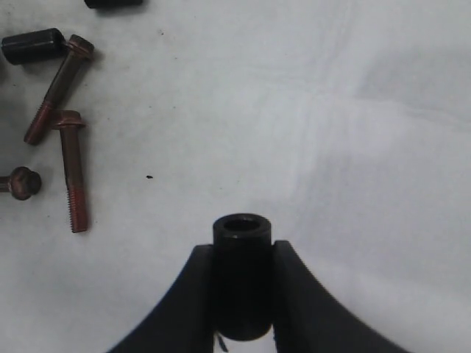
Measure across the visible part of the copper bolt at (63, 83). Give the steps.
True span: about 7.2 cm
Edge pixels: (36, 144), (84, 39)
Span in pixels = sqrt((84 - 36)^2 + (144 - 39)^2) = 115 px
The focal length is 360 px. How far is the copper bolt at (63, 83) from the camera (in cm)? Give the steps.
Depth = focal length * true span / span in pixels = 360 * 7.2 / 115 = 22.5 cm
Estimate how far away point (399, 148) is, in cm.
21.5
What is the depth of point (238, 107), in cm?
22.6
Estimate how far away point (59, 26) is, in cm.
24.2
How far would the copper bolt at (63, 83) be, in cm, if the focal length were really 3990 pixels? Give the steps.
Depth = focal length * true span / span in pixels = 3990 * 7.2 / 115 = 249.8 cm
